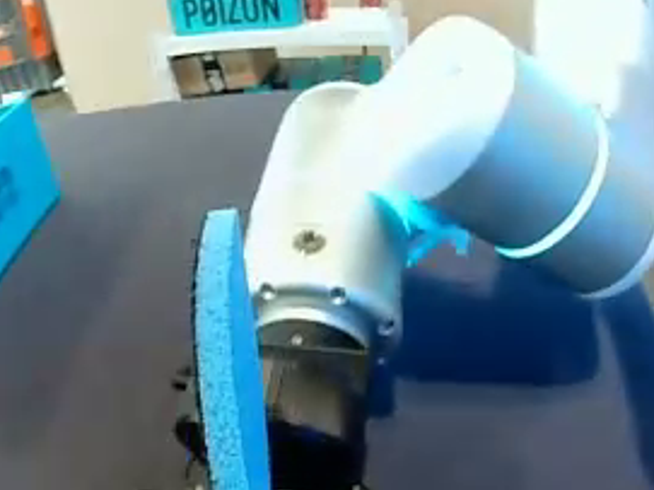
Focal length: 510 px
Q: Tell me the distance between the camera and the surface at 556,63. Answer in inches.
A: around 11.0 in
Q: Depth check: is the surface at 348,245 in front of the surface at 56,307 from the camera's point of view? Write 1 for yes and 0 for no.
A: 1
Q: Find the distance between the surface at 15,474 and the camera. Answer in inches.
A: around 11.0 in
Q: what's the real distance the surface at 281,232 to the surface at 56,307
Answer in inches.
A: around 10.9 in
